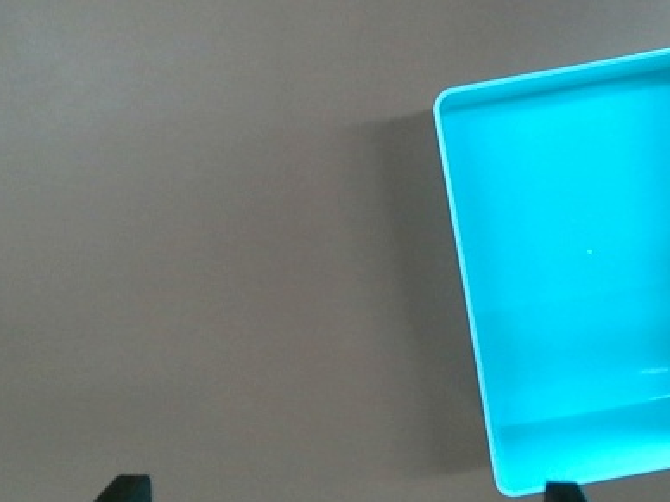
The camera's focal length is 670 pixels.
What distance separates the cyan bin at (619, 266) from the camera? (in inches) 22.7 inches from the camera.
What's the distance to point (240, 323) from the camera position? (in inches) Roughly 24.1 inches.
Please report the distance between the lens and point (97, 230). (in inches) That's 23.9 inches.
